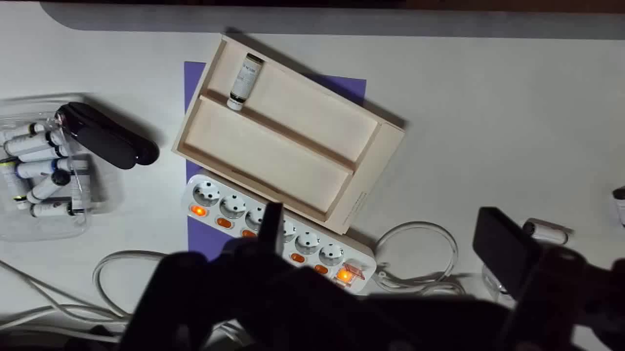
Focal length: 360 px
Q: Where along the depth axis is pixel (x=406, y=109), counting from the camera (mm)?
A: 518
Q: Depth to pixel (x=37, y=183), please. [mm]
A: 542
Q: Give the 3D distance separating pixel (x=459, y=69) and pixel (x=295, y=239). [mm]
A: 342
Q: Depth reading at pixel (x=459, y=69) (mm)?
A: 500
Q: i need the depth for pixel (x=456, y=243)
[mm]
A: 590
